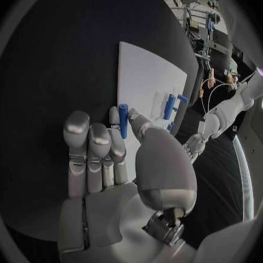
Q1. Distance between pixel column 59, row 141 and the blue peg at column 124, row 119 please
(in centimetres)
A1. 10.4 centimetres

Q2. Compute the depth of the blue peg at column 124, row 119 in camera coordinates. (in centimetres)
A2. 13.6 centimetres

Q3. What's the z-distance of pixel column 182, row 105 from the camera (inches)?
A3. 18.3 inches

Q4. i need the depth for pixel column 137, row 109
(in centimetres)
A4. 16.8 centimetres

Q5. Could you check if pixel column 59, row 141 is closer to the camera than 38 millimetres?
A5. no

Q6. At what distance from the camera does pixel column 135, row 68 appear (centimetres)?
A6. 12.3 centimetres

